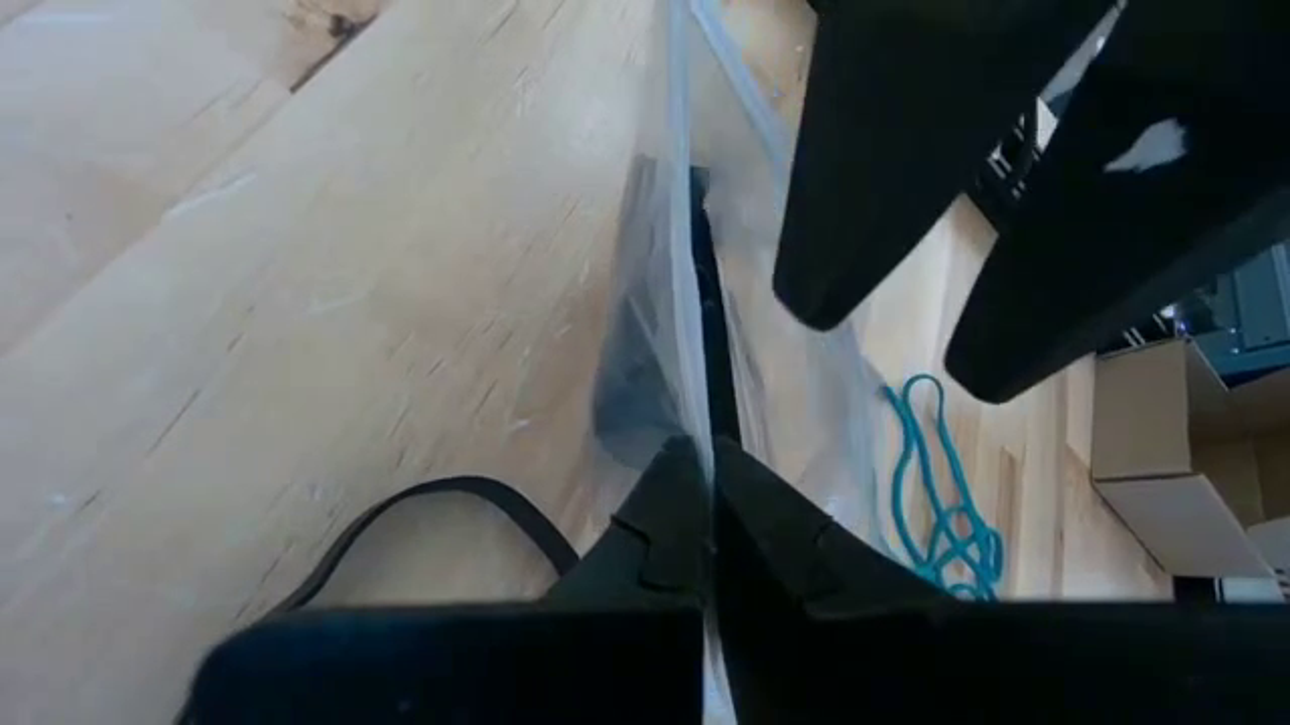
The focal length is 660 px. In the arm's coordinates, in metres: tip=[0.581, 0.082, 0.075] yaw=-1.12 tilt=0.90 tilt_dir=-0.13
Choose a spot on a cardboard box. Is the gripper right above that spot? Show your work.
Cardboard box: pixel (1184, 431)
Spot straight below the gripper: (511, 517)
Gap right in the picture: about 0.381 m
Gap up in the picture: about 0.069 m
Picture right, in the arm's axes = (cos(yaw), sin(yaw)) = (cos(-1.12), sin(-1.12)) = (0.436, -0.900)
Picture up, in the arm's axes = (-sin(yaw), cos(yaw)) = (0.900, 0.436)
Move = gap right * picture right + gap up * picture up = 0.381 * (0.436, -0.900) + 0.069 * (0.900, 0.436) = (0.228, -0.313) m
New position = tip + move = (0.581, 0.082) + (0.228, -0.313) = (0.809, -0.231) m
Length of the move = sqrt(0.228^2 + (-0.313)^2) = 0.387 m
Lined up (within 0.02 m)? 0.387 >= 0.02, so no
